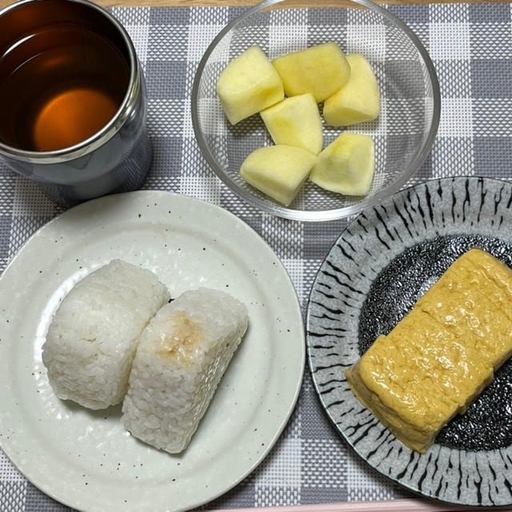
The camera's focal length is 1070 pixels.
### How long does the second rice ball @ (182, 366) measure from end to end (cm)?
8.8 cm

### Measure how far the yellow apple chunk @ (248, 85) and the second rice ball @ (182, 366) are from each other. (in cm)
16.6 cm

### Estimate the distance between the camera and the second rice ball @ (182, 366). (in cm)
55.6 cm

### The second rice ball @ (182, 366): how wide (cm)?
4.6 cm

### Not the length, the width: how wide is the yellow apple chunk @ (248, 85) (cm)?
3.5 cm

### How far is the yellow apple chunk @ (248, 85) from me, looking through this camera (cm)?
60.7 cm

